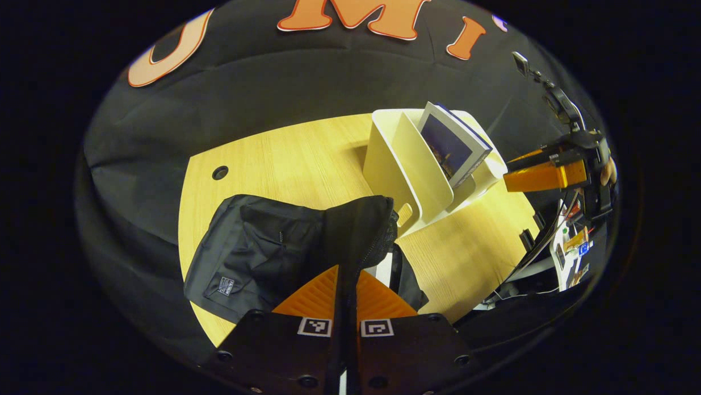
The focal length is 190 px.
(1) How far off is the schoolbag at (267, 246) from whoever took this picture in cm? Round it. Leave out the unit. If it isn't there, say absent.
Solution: 30
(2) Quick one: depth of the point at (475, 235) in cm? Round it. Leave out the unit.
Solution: 41
